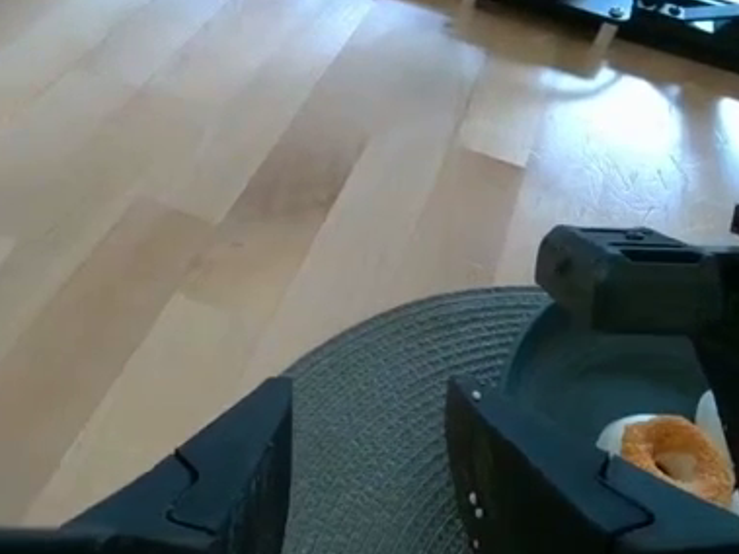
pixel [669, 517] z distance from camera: 6 centimetres
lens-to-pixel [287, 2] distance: 47 centimetres
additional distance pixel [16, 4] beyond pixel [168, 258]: 11 centimetres
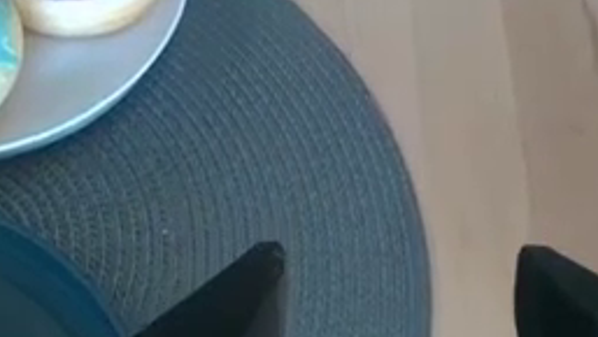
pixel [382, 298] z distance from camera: 30 centimetres
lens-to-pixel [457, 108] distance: 34 centimetres
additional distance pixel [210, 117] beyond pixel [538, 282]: 23 centimetres
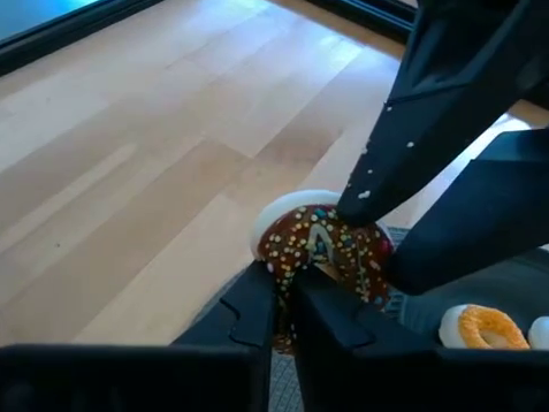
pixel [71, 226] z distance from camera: 25 centimetres
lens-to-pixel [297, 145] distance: 36 centimetres
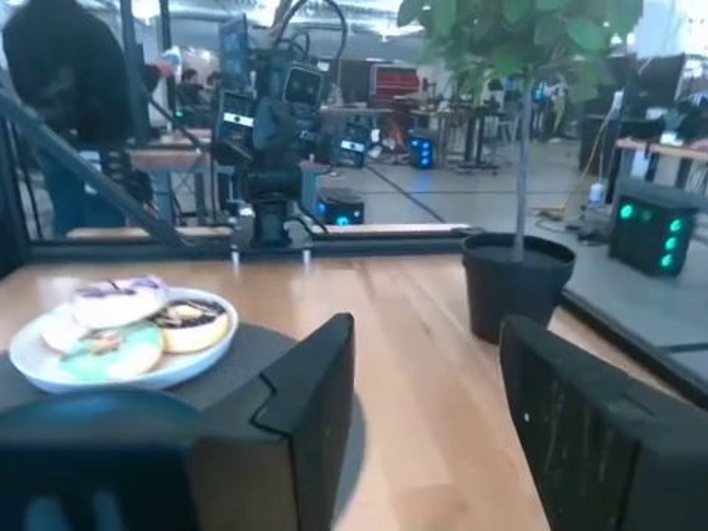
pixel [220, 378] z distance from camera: 43 centimetres
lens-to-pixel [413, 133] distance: 471 centimetres
